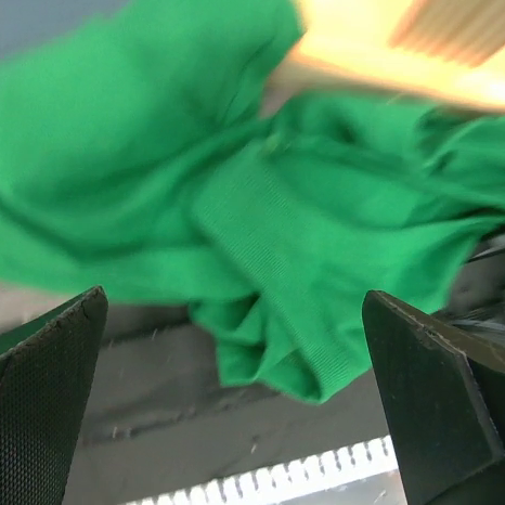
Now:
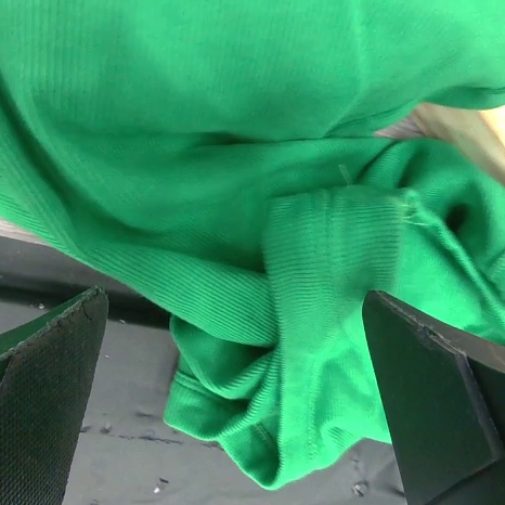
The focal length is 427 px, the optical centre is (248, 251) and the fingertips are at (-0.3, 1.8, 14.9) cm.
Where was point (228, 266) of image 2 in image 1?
[193, 245]
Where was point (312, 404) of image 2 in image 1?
[321, 321]
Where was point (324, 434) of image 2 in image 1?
[344, 337]
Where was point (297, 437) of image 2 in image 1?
[321, 348]
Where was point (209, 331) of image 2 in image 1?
[206, 296]
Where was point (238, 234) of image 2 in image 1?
[186, 221]
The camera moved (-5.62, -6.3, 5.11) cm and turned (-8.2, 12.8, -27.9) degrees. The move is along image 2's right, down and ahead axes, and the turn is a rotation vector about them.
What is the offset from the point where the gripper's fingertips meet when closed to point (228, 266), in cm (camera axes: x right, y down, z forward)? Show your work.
In image 1: (193, 245)
Lens distortion: small
Corrected for the turn = (193, 245) rotated by (8.2, -12.8, 27.9) degrees = (119, 133)
Disparity in y = 133 - 266 = -133 px
Pixels from centre = 133 - 251 = -118 px
Depth = (focal length * move down - pixels from centre * move ahead) / disparity = (427 * (-6.3) - (-118) * 5.11) / (-133) = (-2690.1 - (-602.98)) / (-133) = -2087.12 / (-133) = 15.7 cm
Right of the camera = (x - centre x) * depth / focal length = (228 - 248) * 15.7 / 427 = -0.7 cm
Down from the camera = (y - centre y) * depth / focal length = (266 - 251) * 15.7 / 427 = 0.6 cm
From the fingertips = (right, down, depth) - fingertips = (-0.7, 0.6, 15.7) - (-0.3, 1.8, 14.9) = (-0.4, -1.2, 0.8) cm
Would closing now pinch that exact spot? maybe
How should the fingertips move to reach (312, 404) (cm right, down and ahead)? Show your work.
In image 1: (321, 321)
Lens distortion: small
Corrected for the turn = (321, 321) rotated by (8.2, -12.8, 27.9) degrees = (202, 264)
Disparity in y = 264 - 404 = -140 px
Pixels from centre = 264 - 251 = 13 px
Depth = (focal length * move down - pixels from centre * move ahead) / disparity = (427 * (-6.3) - 13 * 5.11) / (-140) = (-2690.1 - 66.43) / (-140) = -2756.53 / (-140) = 19.7 cm
Right of the camera = (x - centre x) * depth / focal length = (312 - 248) * 19.7 / 427 = 3.0 cm
Down from the camera = (y - centre y) * depth / focal length = (404 - 251) * 19.7 / 427 = 7.1 cm
From the fingertips = (right, down, depth) - fingertips = (3.0, 7.1, 19.7) - (-0.3, 1.8, 14.9) = (3.3, 5.3, 4.8) cm
Would closing now pinch that exact spot? no
